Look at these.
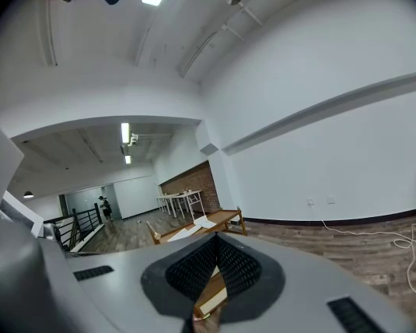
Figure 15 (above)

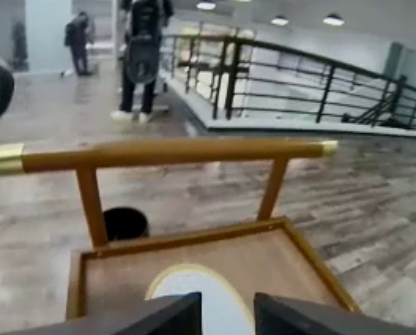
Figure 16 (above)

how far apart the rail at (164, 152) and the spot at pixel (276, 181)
16cm
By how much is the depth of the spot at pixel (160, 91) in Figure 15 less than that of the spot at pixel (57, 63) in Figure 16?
338cm
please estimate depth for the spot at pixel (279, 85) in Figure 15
119cm
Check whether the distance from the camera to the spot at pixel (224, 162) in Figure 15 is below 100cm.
No
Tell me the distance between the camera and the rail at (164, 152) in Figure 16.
24cm
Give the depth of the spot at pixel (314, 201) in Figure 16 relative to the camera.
162cm
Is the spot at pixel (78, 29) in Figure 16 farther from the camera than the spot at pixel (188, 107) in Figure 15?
Yes
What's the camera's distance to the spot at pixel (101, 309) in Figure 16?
20cm
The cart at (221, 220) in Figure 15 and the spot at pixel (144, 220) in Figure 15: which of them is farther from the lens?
The spot at pixel (144, 220) in Figure 15
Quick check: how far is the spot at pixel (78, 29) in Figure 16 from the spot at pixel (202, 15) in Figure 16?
371cm
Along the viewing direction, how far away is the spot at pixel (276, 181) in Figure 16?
31cm
